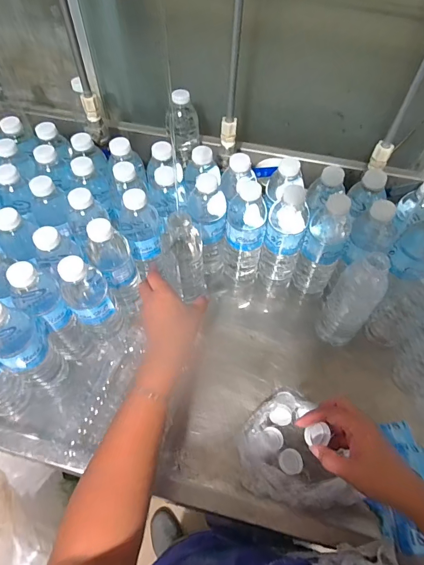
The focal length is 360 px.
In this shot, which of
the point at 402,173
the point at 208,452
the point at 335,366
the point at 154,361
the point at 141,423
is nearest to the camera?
the point at 141,423

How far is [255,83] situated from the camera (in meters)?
0.70

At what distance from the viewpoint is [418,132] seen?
2.209ft

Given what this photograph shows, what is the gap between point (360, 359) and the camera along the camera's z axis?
0.59 metres

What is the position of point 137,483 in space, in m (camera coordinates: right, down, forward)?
(-0.072, 0.196, 0.354)

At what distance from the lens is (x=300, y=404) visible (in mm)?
536

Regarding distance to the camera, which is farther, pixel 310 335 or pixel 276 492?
pixel 310 335

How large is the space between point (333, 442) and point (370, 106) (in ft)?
1.97

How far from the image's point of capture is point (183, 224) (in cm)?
48.7

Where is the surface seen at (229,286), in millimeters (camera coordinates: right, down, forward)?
(32, 8, 682)

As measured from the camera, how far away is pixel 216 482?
0.49m

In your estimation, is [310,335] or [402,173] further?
[402,173]

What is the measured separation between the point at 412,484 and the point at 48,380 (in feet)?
1.55

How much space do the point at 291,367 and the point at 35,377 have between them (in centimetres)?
38.3

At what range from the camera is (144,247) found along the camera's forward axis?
0.55 m

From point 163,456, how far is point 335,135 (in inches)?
26.33

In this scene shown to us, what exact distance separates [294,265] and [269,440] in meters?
0.28

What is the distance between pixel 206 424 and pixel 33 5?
0.87m

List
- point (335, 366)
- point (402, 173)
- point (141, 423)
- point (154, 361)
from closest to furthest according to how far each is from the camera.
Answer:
point (141, 423)
point (154, 361)
point (335, 366)
point (402, 173)

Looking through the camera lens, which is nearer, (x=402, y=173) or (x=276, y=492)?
(x=276, y=492)

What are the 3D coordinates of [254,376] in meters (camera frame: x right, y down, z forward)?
(0.066, 0.147, 0.570)

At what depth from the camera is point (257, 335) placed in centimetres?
60.5

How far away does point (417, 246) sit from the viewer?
1.704 feet
